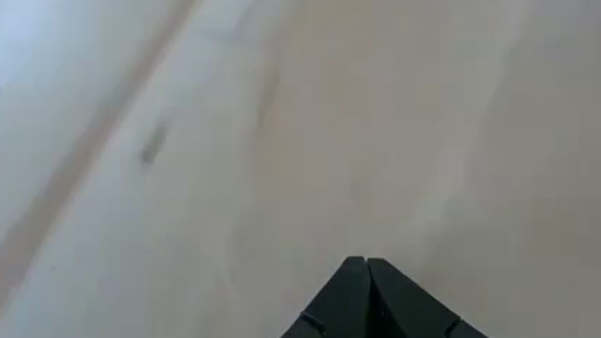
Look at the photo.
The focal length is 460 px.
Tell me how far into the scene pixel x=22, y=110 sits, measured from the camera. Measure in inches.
5.8 inches.
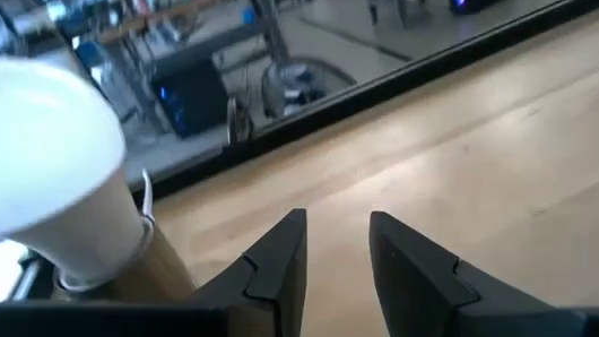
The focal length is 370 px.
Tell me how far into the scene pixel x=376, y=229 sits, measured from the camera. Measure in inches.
3.6 inches.
